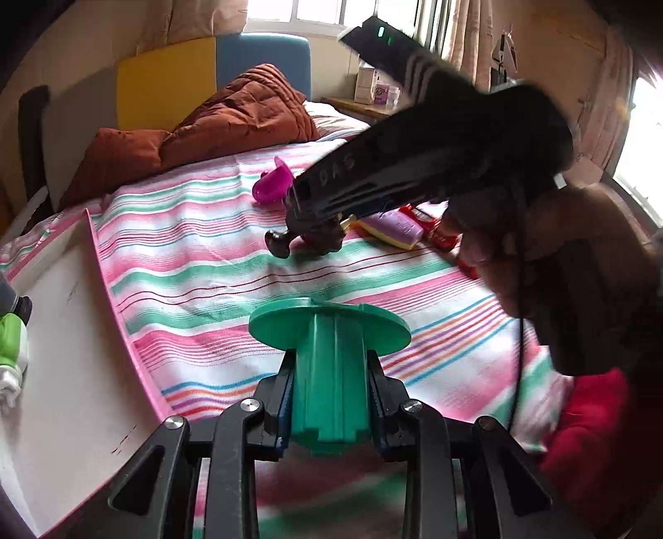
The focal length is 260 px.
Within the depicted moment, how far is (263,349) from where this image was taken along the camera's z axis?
0.144m

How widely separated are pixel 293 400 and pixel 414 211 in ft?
0.752

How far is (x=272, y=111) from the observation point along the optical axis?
39.7 centimetres

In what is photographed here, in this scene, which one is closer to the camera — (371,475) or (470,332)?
(371,475)

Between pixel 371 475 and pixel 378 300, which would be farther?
pixel 378 300

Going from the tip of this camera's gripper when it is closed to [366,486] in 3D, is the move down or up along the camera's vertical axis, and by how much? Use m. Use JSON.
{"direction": "down", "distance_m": 0.060}

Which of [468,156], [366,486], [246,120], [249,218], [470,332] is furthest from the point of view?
[246,120]

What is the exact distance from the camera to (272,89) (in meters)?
0.422

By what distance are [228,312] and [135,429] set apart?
3.90 inches

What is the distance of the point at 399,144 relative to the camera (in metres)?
0.073

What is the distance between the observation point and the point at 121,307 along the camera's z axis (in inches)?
5.58

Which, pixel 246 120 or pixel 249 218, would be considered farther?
pixel 246 120

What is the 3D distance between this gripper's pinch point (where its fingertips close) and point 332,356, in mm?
44

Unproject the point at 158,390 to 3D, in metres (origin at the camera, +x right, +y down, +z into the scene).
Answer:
(-0.095, 0.056, 0.110)

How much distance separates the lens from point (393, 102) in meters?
1.122

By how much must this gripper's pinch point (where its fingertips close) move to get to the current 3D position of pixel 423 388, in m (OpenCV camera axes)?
(0.057, 0.025, 0.007)

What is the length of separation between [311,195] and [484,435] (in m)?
0.114

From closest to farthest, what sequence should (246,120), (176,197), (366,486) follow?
(366,486) < (176,197) < (246,120)

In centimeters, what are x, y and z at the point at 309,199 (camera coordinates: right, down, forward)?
(-0.9, -4.1, 11.0)

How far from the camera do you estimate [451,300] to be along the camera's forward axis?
0.192 m

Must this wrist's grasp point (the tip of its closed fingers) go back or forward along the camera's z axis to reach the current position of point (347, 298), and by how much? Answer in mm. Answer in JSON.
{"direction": "forward", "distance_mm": 53}

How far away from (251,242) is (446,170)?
174 millimetres

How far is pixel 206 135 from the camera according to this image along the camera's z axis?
31.8 cm

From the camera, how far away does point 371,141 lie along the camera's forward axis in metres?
0.079

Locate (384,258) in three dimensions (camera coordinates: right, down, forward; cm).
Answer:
(4.8, -2.7, 22.0)

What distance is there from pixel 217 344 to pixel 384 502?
0.129m

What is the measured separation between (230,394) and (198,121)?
428 millimetres
